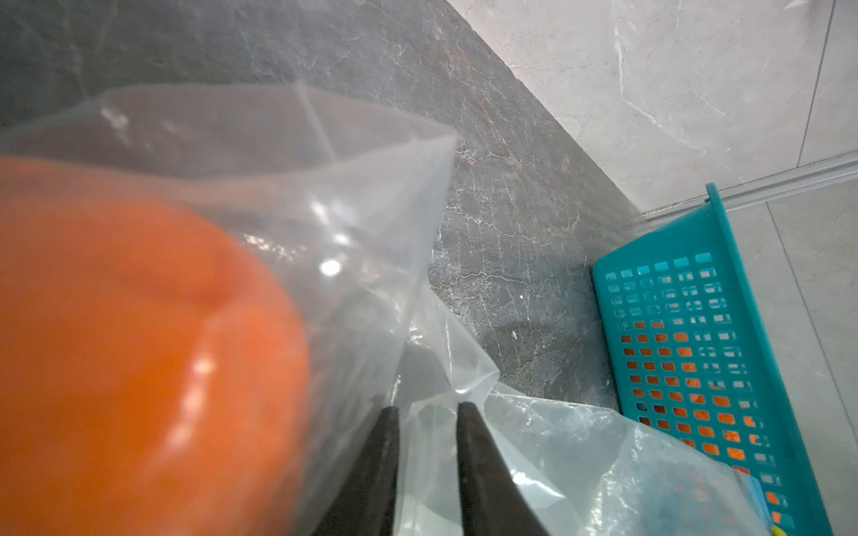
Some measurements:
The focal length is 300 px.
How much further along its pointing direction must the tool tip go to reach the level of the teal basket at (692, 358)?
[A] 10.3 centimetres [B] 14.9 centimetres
[A]
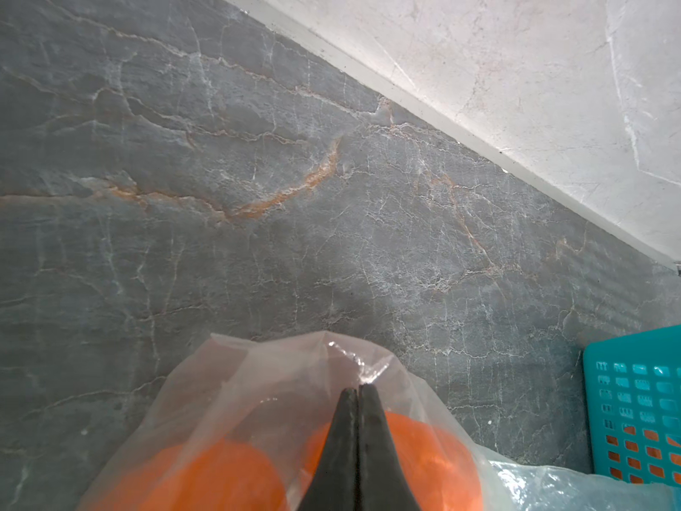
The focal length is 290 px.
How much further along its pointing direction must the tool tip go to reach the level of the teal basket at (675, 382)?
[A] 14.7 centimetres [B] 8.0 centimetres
[B]
